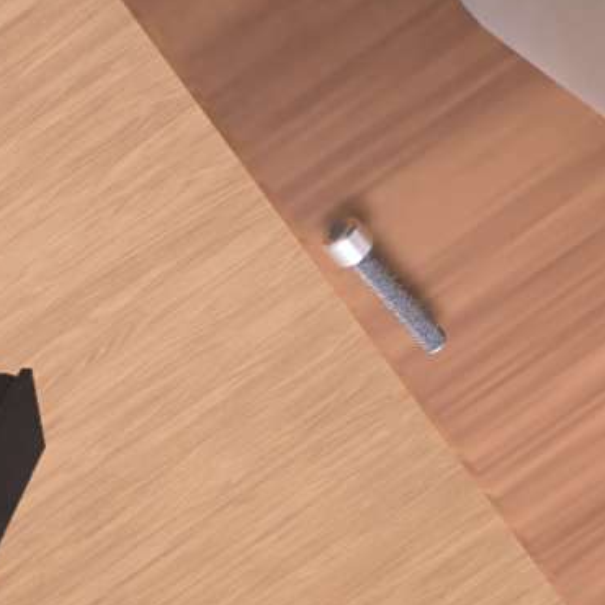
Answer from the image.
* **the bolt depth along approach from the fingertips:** 5 cm
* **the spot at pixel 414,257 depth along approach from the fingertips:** 5 cm
